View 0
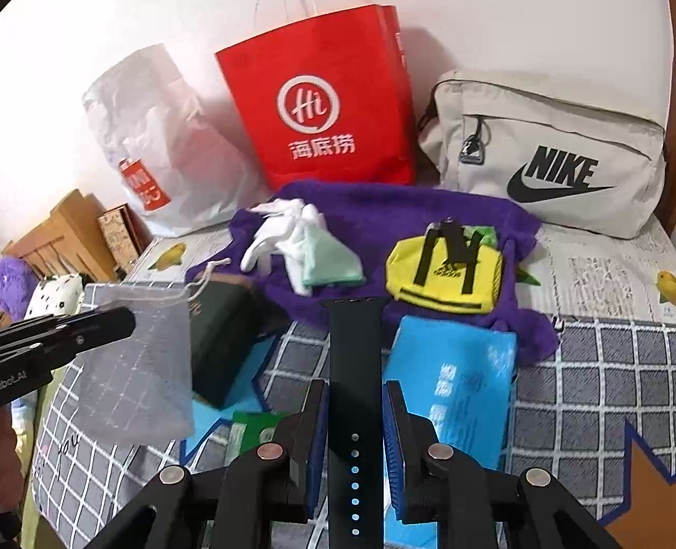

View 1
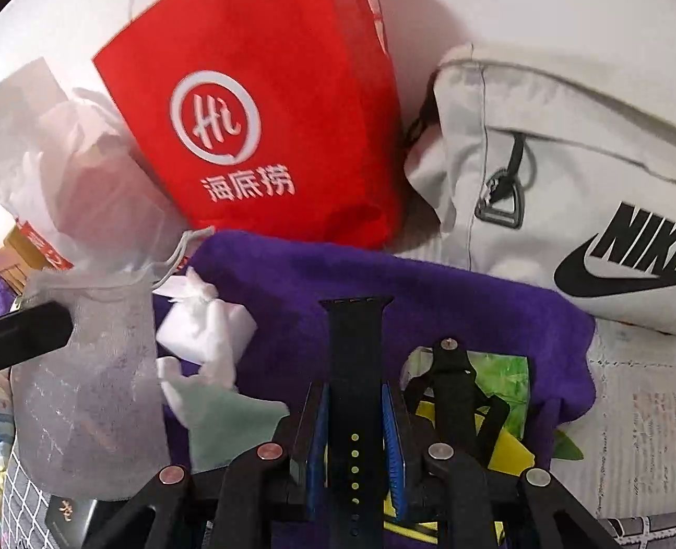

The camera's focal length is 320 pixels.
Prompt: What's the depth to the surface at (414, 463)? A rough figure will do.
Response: around 70 mm

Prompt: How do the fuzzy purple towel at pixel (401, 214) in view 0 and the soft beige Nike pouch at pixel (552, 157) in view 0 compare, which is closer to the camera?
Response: the soft beige Nike pouch

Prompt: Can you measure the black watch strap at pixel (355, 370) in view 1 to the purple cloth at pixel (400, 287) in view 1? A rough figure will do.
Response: around 126 mm

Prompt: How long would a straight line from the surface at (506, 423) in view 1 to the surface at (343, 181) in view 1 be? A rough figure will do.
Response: around 195 mm

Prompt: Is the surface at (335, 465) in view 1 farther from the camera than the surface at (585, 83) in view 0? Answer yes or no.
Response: no

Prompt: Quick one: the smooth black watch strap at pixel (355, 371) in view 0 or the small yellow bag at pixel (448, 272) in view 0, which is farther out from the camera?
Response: the small yellow bag

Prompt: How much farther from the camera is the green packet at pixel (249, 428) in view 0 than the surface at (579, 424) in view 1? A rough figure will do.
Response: 104 mm

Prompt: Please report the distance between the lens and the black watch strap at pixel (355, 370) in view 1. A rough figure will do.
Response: around 121 mm

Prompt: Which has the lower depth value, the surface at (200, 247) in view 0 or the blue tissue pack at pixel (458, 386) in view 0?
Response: the blue tissue pack at pixel (458, 386) in view 0

